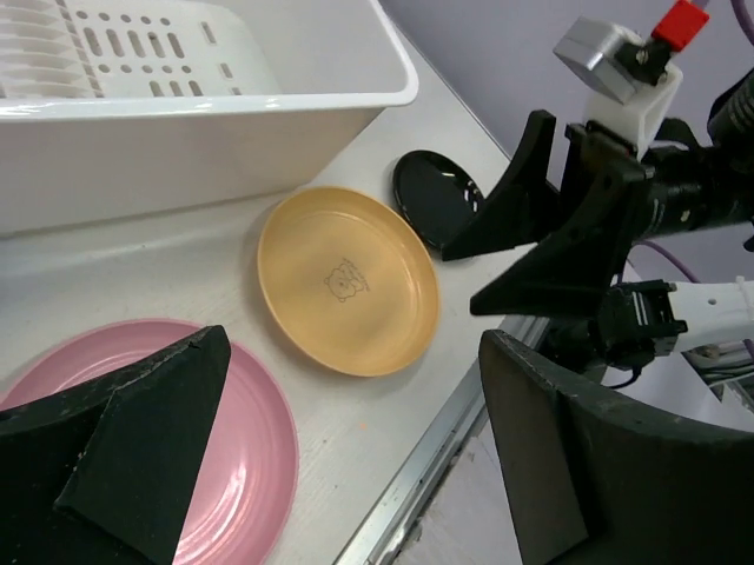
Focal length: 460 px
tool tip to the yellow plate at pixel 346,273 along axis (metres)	0.228
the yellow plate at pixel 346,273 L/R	left
